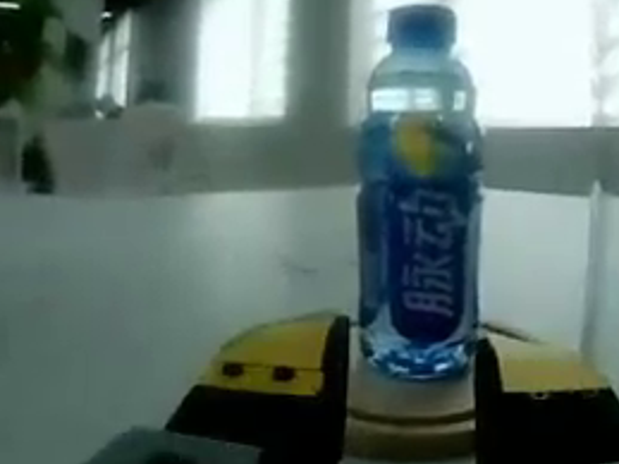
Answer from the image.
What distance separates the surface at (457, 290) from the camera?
The surface at (457, 290) sits about 26.4 centimetres away.

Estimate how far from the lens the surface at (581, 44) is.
The depth is 136.5 centimetres.

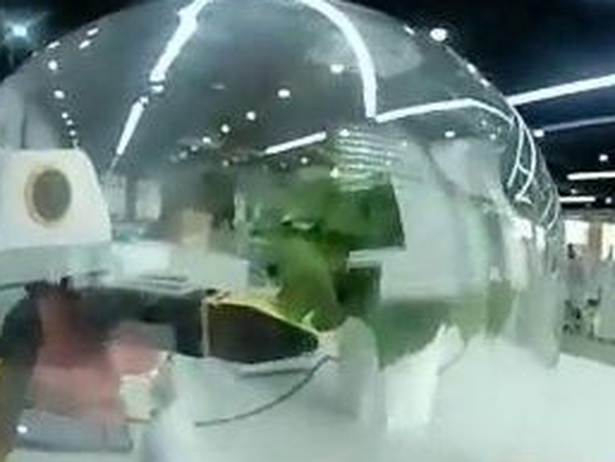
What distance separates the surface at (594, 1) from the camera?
The surface at (594, 1) sits about 276.2 centimetres away.

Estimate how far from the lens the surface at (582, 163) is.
The depth is 537.7 centimetres.

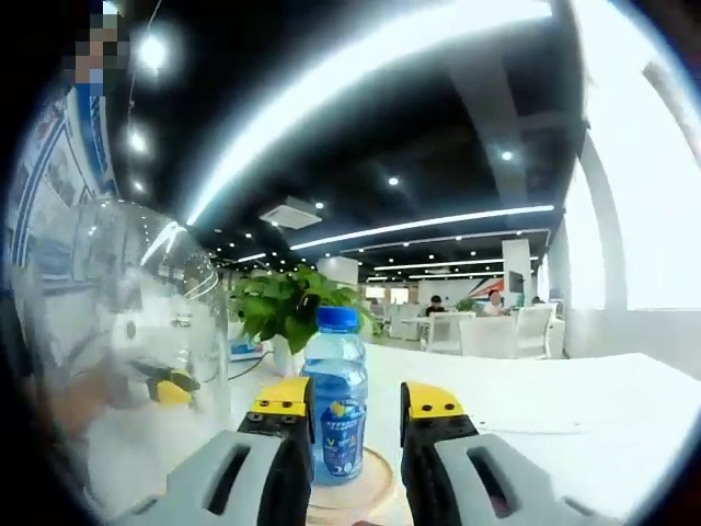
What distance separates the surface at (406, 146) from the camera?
The surface at (406, 146) sits about 247.8 centimetres away.

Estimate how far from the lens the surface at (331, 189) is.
The depth is 341.5 centimetres.

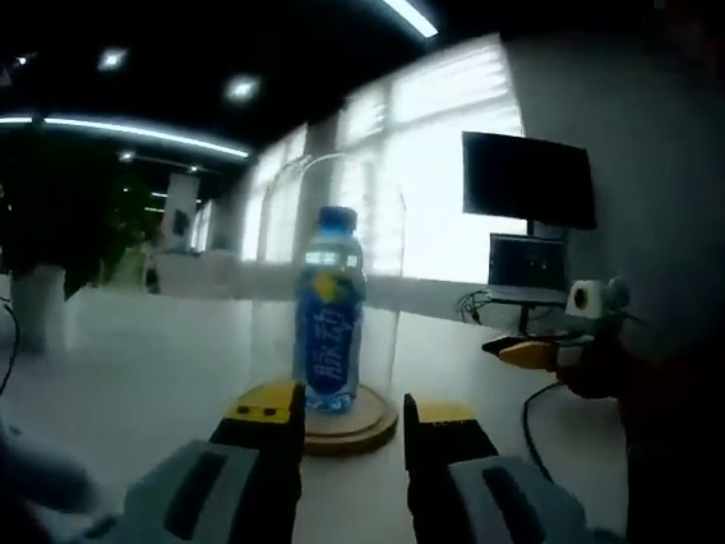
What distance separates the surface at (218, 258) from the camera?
The surface at (218, 258) sits about 200.3 centimetres away.

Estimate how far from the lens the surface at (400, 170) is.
The depth is 193.8 centimetres.

